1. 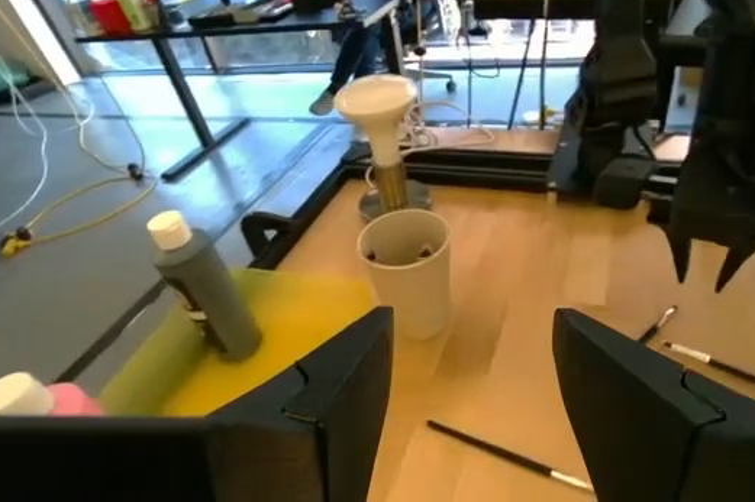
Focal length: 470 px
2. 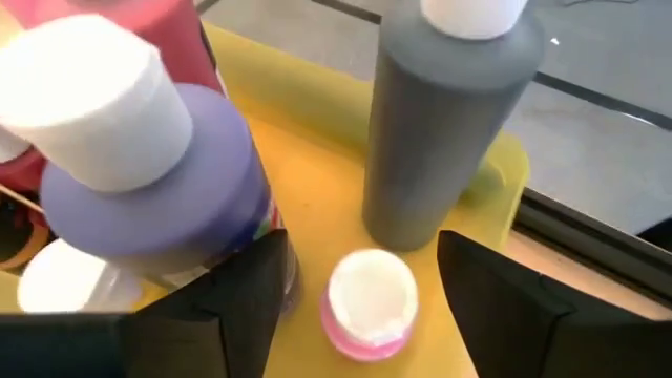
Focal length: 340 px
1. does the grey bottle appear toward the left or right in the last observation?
right
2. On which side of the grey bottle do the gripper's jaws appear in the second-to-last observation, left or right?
right
